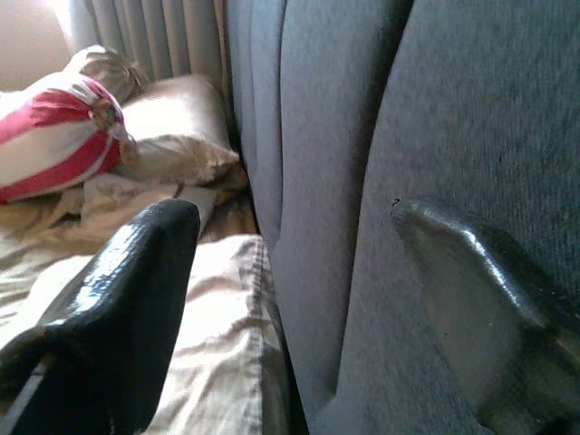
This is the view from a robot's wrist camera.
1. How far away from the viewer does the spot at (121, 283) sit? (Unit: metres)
0.060 m
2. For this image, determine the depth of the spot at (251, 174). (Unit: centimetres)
77.3 cm
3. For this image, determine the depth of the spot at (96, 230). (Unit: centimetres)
79.4 cm
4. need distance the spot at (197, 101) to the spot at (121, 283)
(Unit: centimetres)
98.4 cm
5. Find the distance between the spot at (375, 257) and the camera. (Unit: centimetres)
19.3 cm
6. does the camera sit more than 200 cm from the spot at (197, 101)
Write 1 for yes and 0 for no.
0
